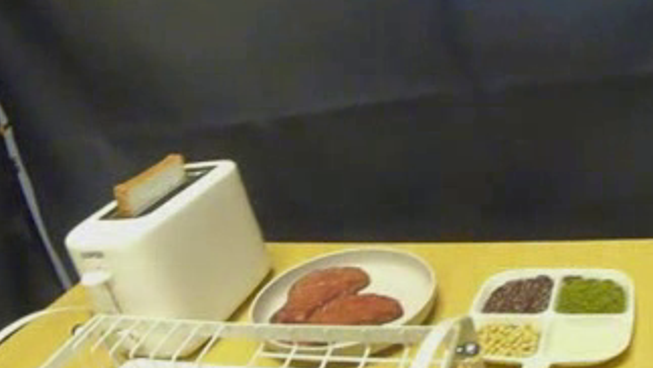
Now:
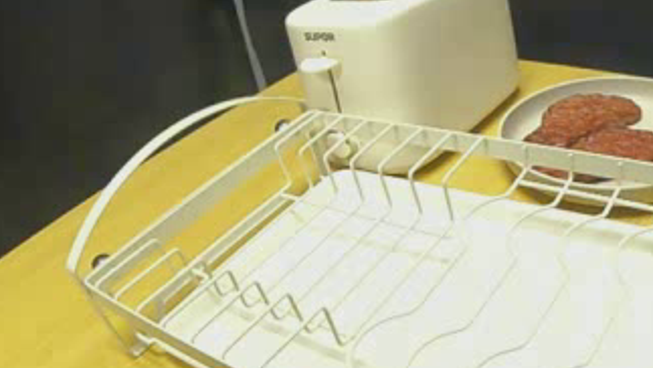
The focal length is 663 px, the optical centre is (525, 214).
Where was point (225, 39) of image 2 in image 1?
[26, 242]
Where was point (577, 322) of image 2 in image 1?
out of view
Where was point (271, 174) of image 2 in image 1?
out of view
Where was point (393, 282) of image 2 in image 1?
out of view
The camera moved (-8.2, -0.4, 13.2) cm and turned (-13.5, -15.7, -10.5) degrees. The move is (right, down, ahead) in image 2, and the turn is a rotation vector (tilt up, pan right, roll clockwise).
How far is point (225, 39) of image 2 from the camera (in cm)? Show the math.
Same point in image 1: (26, 242)
Lens distortion: too large to triangulate
Depth by eye ≈ 93.5 cm
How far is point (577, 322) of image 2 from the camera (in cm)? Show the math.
Same point in image 1: out of view, so can't triangulate
Depth by eye ≈ 38.2 cm
